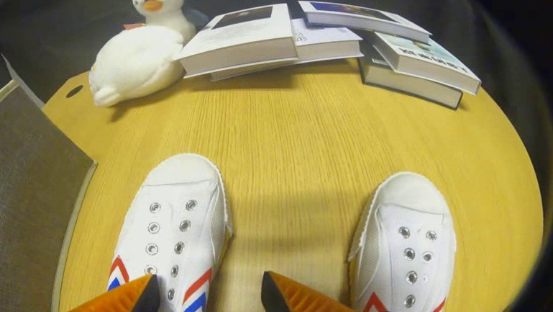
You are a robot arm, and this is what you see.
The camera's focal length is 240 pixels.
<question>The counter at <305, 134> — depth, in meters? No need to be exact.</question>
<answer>Approximately 0.26 meters.</answer>
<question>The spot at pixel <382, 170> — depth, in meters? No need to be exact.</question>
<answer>Approximately 0.22 meters.</answer>
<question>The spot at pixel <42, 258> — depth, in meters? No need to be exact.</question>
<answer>Approximately 0.12 meters.</answer>
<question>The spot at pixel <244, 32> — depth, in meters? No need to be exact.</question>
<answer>Approximately 0.30 meters.</answer>
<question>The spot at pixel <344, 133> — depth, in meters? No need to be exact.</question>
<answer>Approximately 0.26 meters.</answer>
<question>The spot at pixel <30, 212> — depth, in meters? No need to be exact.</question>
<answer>Approximately 0.13 meters.</answer>
